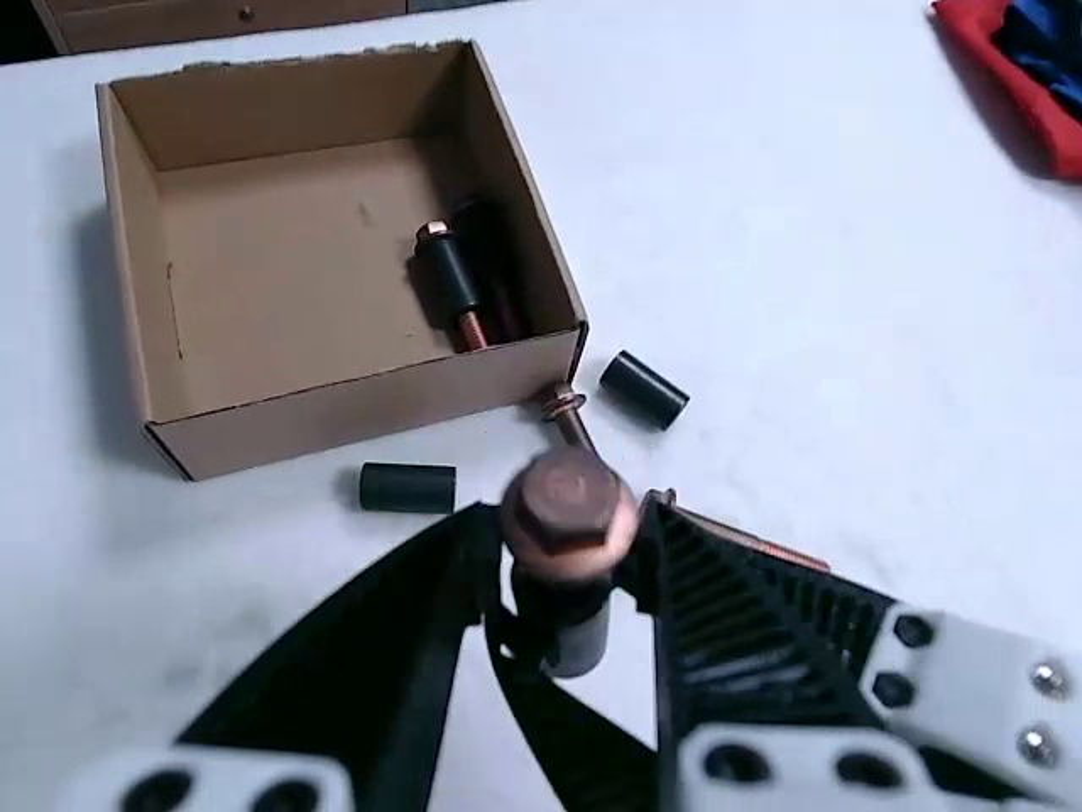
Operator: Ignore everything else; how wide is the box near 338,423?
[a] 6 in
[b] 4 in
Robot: [a]
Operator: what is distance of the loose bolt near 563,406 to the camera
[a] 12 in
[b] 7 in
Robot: [a]
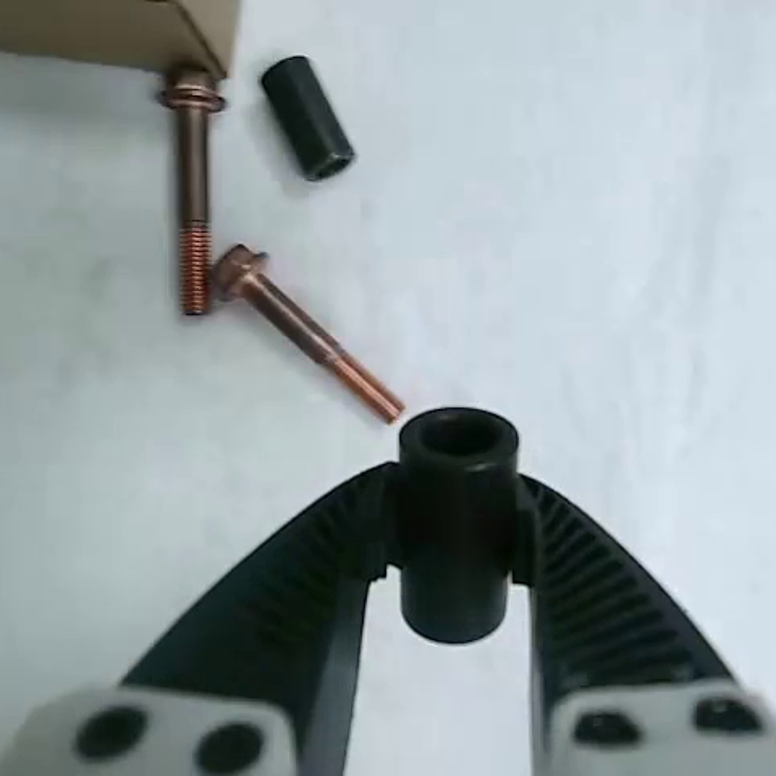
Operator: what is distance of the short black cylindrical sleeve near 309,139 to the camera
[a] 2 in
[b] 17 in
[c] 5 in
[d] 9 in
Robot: [d]
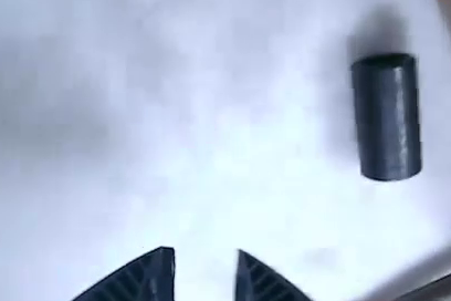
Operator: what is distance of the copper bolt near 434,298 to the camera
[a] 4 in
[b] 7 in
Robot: [b]
